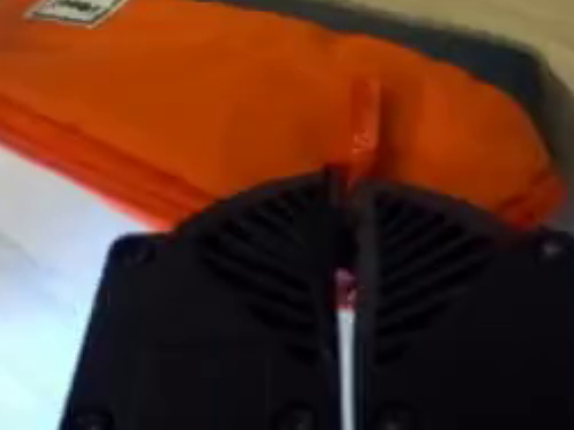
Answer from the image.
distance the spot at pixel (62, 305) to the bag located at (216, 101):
20.4 cm
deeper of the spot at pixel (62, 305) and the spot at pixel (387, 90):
The spot at pixel (62, 305)
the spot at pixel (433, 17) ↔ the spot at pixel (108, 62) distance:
10.4 cm
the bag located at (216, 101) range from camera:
22.8 cm
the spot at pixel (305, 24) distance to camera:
25.0 cm
